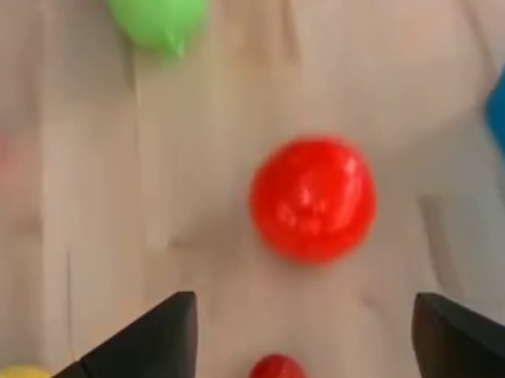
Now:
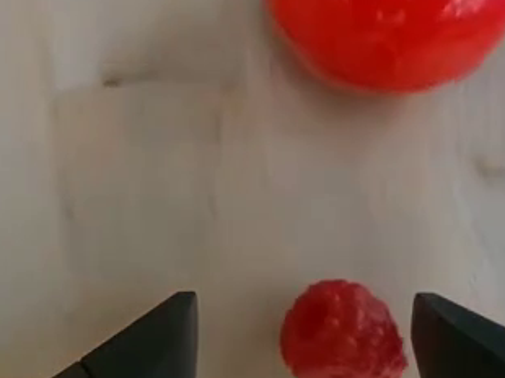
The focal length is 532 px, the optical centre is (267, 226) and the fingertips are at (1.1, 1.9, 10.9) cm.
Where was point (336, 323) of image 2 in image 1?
[273, 374]
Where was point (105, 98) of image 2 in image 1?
[169, 255]
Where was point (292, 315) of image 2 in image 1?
[254, 371]
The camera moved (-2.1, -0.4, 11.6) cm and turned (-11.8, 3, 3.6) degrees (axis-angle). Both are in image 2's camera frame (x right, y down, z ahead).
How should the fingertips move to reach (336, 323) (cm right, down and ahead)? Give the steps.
Same point in image 1: (273, 374)
Lens distortion: small
Without the rotation = (273, 374) rotated by (11.8, -3, -3.6) degrees = (251, 261)
Shift in x = 251 - 336 = -85 px
Pixels from centre = 251 - 267 = -16 px
Depth = (focal length × move right - pixels from centre × move ahead) / shift = (532 × (-2.1) - (-16) × 11.6) / (-85) = (-1117.2 - (-185.6)) / (-85) = -931.6 / (-85) = 11.0 cm
Right of the camera = (x - centre x) × depth / focal length = (336 - 267) × 11.0 / 532 = 1.4 cm
Down from the camera = (y - centre y) × depth / focal length = (323 - 226) × 11.0 / 532 = 2.0 cm
From the fingertips = (right, down, depth) - fingertips = (1.4, 2.0, 11.0) - (1.1, 1.9, 10.9) = (0.3, 0.1, 0.1) cm
Would closing now pinch that exact spot? yes
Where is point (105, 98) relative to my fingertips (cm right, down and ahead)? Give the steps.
Same point in image 1: (169, 255)
Lens distortion: small
Without the rotation = (169, 255) rotated by (11.8, -3, -3.6) degrees = (137, 152)
Shift in y = 152 - 98 = 54 px
Pixels from centre = 152 - 226 = -74 px
Depth = (focal length × move down - pixels from centre × move ahead) / shift = (532 × (-0.4) - (-74) × 11.6) / 54 = (-212.8 - (-858.4)) / 54 = 645.6 / 54 = 12.0 cm
Right of the camera = (x - centre x) × depth / focal length = (105 - 267) × 12.0 / 532 = -3.7 cm
Down from the camera = (y - centre y) × depth / focal length = (98 - 226) × 12.0 / 532 = -2.9 cm
From the fingertips = (right, down, depth) - fingertips = (-3.7, -2.9, 12.0) - (1.1, 1.9, 10.9) = (-4.8, -4.8, 1.1) cm
Would closing now pinch that exact spot? no
